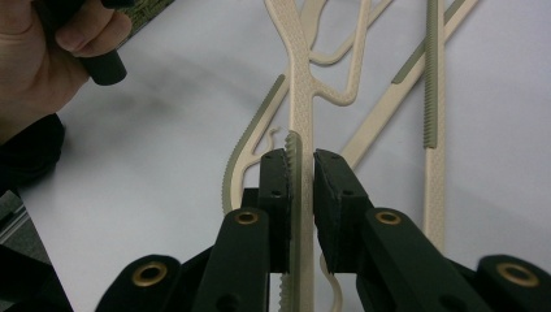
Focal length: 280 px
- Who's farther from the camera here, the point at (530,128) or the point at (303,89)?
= point at (530,128)
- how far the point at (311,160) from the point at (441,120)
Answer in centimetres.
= 11
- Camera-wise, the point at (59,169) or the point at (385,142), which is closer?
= point at (385,142)
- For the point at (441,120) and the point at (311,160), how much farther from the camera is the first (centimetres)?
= 6
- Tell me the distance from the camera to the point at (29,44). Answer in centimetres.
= 17
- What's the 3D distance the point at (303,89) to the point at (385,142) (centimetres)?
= 8
